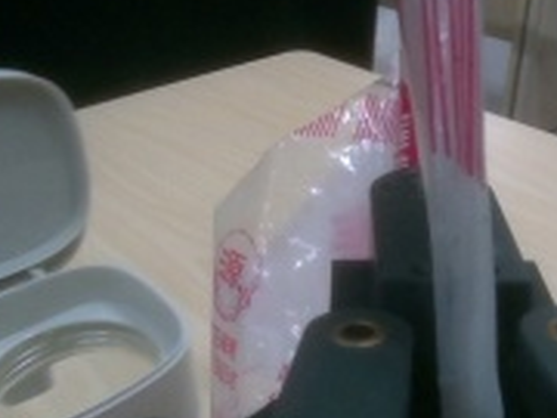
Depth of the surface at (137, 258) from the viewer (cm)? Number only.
45.4
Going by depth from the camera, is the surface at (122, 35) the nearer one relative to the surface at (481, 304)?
no
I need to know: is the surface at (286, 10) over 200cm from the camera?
no
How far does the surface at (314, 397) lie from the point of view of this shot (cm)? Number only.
6.2
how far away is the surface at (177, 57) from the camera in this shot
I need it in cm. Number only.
121.5
